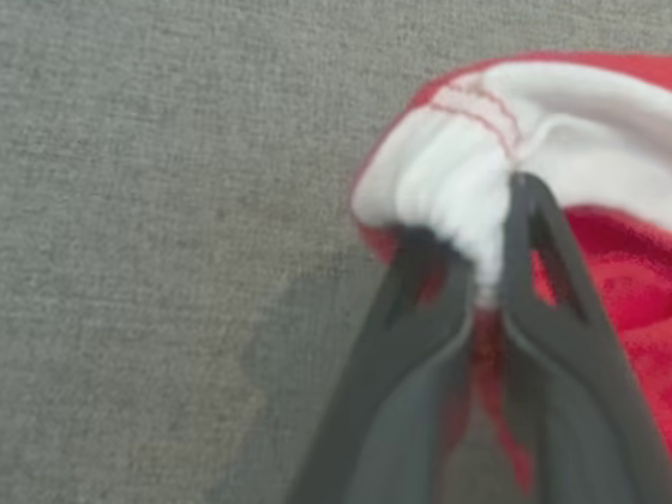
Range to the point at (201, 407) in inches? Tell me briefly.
Close to 6.2 inches.

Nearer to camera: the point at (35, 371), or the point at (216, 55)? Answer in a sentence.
It looks like the point at (35, 371) is nearer.

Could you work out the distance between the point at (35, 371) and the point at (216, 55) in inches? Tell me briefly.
roughly 2.8 inches

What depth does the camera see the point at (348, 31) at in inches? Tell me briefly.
Somewhere near 7.4 inches.

